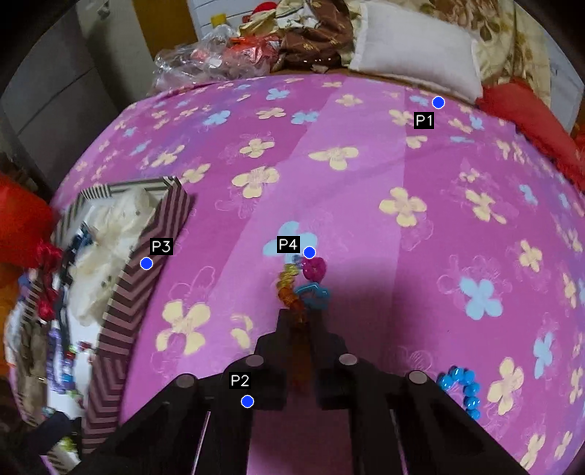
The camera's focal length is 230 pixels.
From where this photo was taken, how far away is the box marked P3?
~5.6 in

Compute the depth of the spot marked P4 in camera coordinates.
~6.0 in

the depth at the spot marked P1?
~10.7 in

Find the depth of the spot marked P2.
~2.3 in

